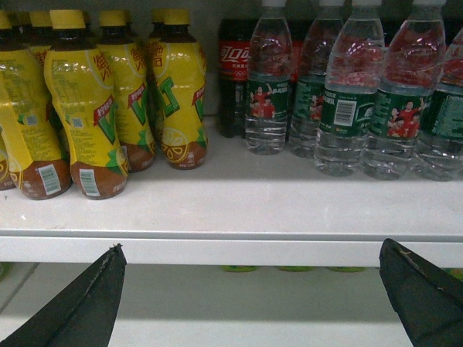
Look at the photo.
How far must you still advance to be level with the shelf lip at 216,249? 17.8 centimeters
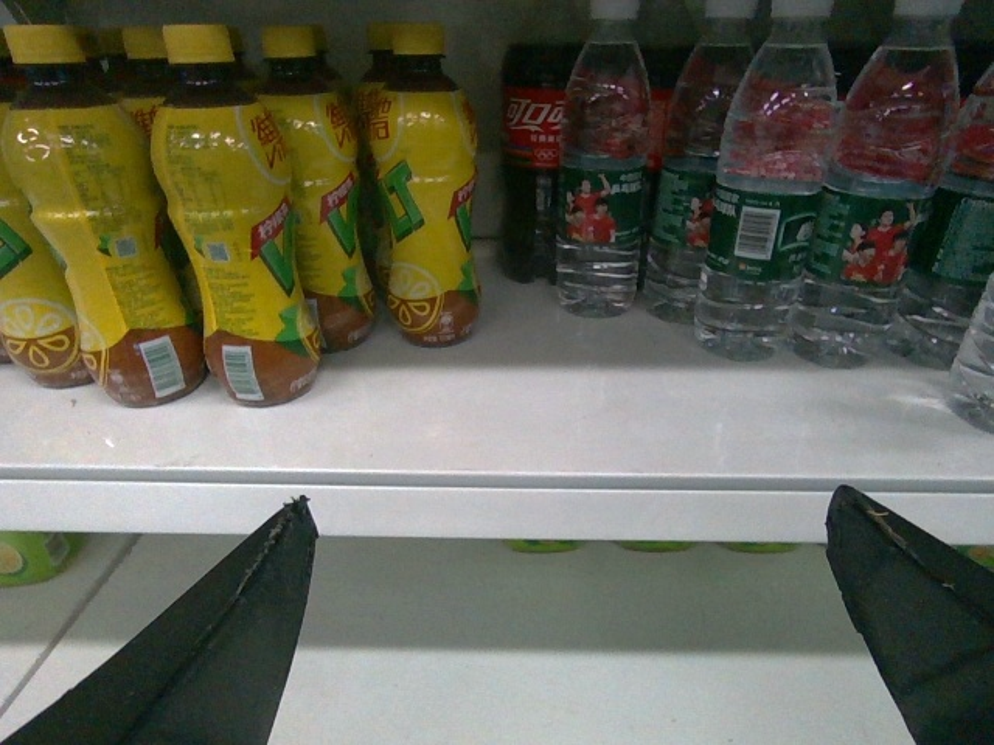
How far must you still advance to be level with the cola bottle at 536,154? 44.0 centimeters
